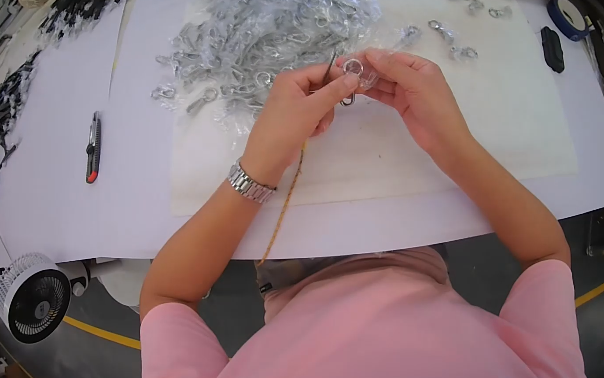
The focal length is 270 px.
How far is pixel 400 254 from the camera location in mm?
471

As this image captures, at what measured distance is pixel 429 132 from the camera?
26.0cm

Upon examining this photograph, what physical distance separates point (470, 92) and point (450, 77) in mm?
39

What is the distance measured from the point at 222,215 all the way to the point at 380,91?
0.826 feet

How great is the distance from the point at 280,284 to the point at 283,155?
0.32 metres

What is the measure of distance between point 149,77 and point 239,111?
23.9 centimetres

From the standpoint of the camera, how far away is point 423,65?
0.854 ft

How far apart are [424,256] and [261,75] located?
1.452 feet

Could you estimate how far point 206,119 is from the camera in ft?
1.30

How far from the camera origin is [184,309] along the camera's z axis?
298mm

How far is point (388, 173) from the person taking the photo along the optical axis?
1.134 feet

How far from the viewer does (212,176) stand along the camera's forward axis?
14.93 inches

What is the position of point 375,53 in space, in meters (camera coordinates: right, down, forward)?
(0.081, -0.150, 0.266)

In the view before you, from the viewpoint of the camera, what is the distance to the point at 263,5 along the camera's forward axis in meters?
0.33

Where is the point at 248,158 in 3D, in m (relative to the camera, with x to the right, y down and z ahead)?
(-0.056, -0.032, 0.279)

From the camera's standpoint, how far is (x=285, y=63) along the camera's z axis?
0.35 m

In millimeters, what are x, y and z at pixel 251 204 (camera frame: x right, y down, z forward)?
(-58, 18, 306)

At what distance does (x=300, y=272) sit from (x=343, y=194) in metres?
0.22
